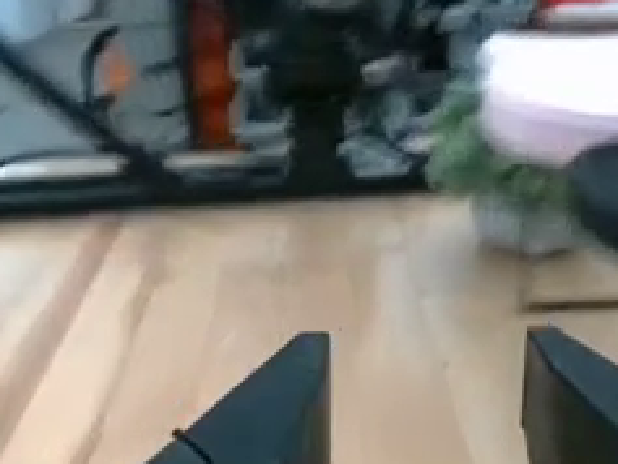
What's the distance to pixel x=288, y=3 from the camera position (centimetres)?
54.2 cm
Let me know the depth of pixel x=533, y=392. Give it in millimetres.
99 mm
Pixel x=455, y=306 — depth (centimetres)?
55.1 cm
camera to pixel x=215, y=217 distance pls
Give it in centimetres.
73.6 cm
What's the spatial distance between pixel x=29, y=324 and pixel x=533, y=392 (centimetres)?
51.8 cm
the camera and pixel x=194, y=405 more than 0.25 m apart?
Yes
